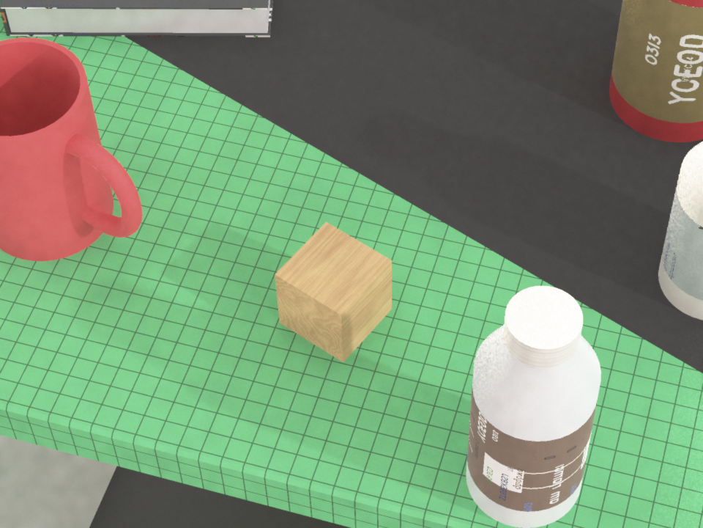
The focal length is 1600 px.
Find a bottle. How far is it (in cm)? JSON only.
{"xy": [532, 411], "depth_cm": 62.9}
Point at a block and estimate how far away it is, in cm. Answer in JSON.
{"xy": [334, 291], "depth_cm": 73.2}
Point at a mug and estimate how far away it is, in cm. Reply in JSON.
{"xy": [55, 158], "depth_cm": 74.1}
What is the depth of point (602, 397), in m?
0.740
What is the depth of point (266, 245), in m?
0.798
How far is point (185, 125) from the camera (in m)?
0.848
